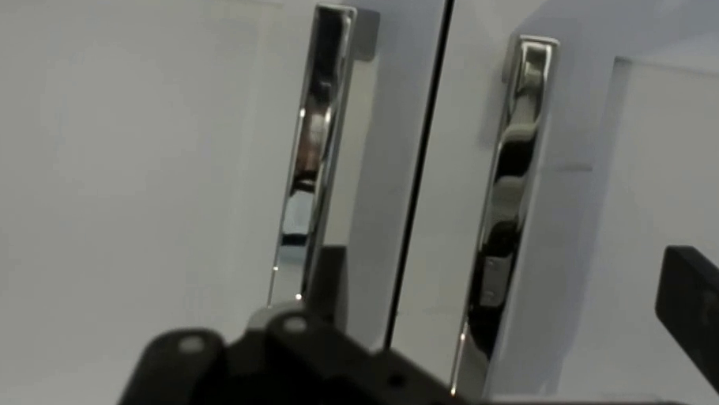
depth at pixel [660, 135]: 7.4 inches
pixel [398, 221] distance from viewpoint: 8.0 inches
pixel [91, 341] depth estimate: 9.4 inches
pixel [588, 338] range from camera: 7.8 inches
pixel [306, 40] camera depth: 8.3 inches
pixel [344, 342] distance to camera: 4.3 inches
